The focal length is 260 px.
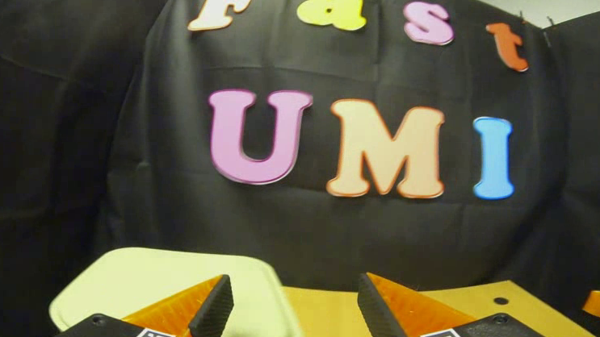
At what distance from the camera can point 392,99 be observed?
666mm

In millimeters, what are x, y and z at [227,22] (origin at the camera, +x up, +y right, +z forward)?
(559, -245, 703)

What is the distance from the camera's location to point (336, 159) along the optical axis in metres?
0.671

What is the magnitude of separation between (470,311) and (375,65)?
820mm

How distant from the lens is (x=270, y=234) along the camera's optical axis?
0.697m

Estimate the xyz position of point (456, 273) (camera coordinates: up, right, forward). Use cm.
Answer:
(-38.9, 50.5, 64.7)

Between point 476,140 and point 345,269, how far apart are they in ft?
1.918

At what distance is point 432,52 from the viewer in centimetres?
65.4

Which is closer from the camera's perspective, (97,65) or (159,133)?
(97,65)

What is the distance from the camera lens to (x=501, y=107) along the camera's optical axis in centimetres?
60.1

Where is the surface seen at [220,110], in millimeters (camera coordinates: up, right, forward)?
(186, -229, 687)

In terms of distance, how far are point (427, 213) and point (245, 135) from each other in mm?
570

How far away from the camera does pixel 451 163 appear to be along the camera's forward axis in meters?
0.640

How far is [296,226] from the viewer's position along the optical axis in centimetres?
68.8

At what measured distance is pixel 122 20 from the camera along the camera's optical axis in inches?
20.19

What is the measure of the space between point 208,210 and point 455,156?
0.744 metres

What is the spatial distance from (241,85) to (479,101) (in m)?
0.731

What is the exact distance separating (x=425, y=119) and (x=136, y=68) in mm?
959

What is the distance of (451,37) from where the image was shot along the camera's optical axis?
64.5 cm

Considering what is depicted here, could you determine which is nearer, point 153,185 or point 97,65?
point 97,65
